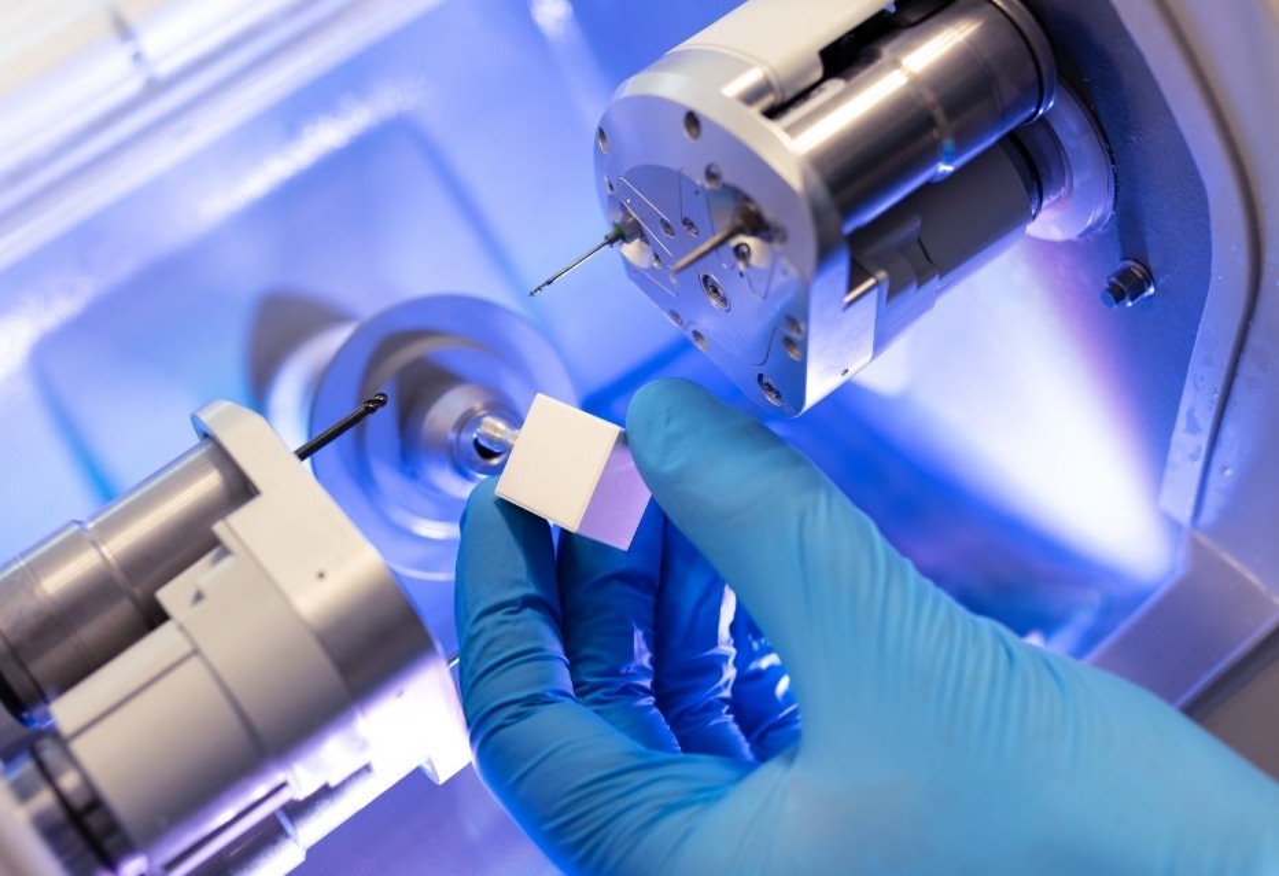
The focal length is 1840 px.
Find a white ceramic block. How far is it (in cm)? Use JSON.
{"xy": [575, 474], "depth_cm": 30.5}
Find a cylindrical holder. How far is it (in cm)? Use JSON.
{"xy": [430, 424], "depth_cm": 34.7}
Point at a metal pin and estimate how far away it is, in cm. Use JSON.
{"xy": [608, 240], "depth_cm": 30.4}
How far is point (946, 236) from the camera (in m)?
0.294
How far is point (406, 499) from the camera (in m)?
0.354
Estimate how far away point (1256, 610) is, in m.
0.342
